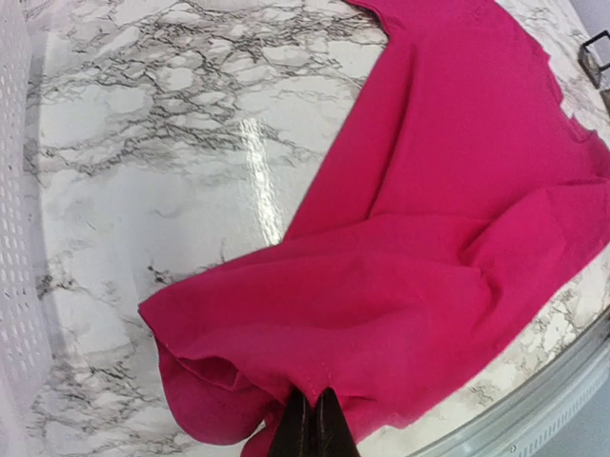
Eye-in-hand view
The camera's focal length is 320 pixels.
Input: depth of the surface at 323,247
(in cm)
Output: approx. 21.8 cm
Input: Next: the surface at 396,134 or the surface at 102,324, which is closer to the camera?
Output: the surface at 102,324
Input: Depth of the surface at 489,199 from the viewer (cm)?
Output: approx. 27.2 cm
Input: What's the as-the-crow-flies distance from the surface at 396,134 to the surface at 489,199 (cm)?
Output: approx. 11.1 cm
